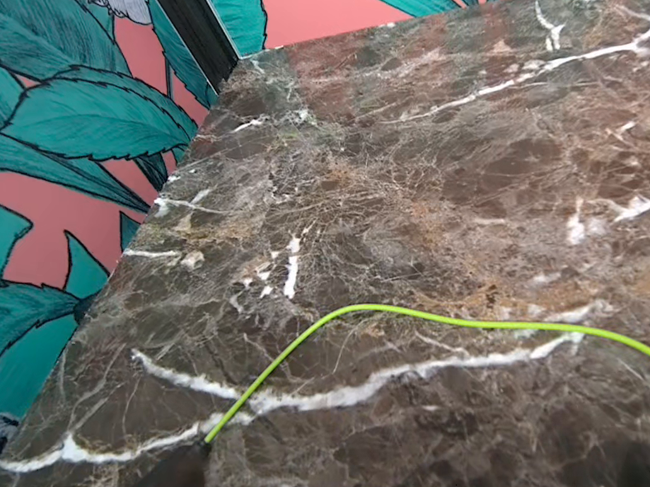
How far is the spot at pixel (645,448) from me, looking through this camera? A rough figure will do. I'd say 0.13m.
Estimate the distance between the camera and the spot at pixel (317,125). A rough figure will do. It's 0.32m away.
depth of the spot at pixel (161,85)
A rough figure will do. 0.42m, roughly.
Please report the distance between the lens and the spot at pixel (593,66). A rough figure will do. The depth is 0.24m.
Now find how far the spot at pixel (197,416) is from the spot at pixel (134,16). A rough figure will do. My estimate is 0.34m.
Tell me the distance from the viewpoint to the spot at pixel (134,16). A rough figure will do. Close to 0.40m.
